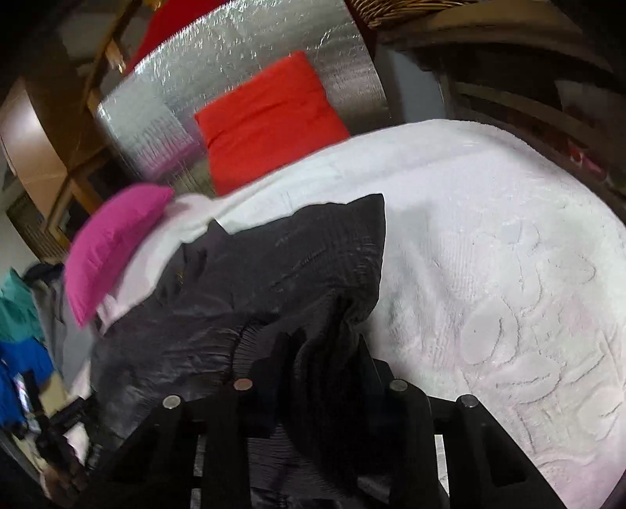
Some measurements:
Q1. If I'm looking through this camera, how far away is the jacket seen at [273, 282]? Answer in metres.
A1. 0.201 metres

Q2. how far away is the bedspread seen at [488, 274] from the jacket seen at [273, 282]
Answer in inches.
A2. 7.1 inches

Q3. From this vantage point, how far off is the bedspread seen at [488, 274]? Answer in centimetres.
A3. 15.9 centimetres

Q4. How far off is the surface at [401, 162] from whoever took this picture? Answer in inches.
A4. 12.6 inches

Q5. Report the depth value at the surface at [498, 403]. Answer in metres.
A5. 0.104 metres

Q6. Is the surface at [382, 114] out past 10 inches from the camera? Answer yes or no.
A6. yes

